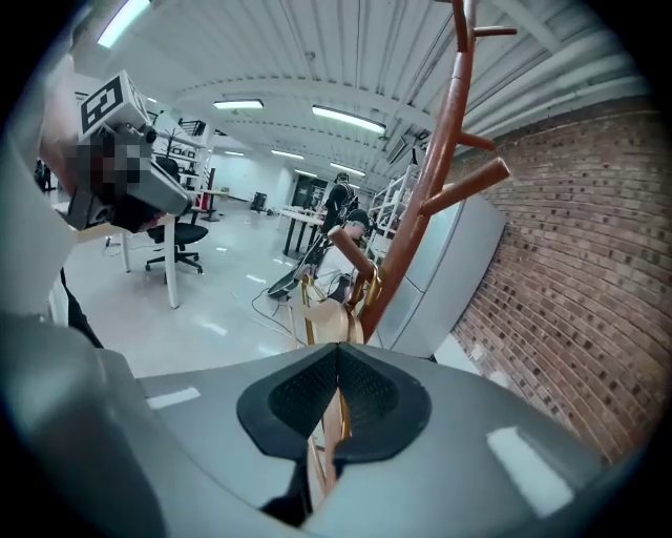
Q: Is the surface at (390, 283) less than 0.32 ft from the camera?
A: nope
Q: The surface at (215, 236) is it farther from camera than the surface at (289, 125)?
A: nope
Q: does the surface at (271, 205) exceed 8.5 ft in distance from the camera
A: yep
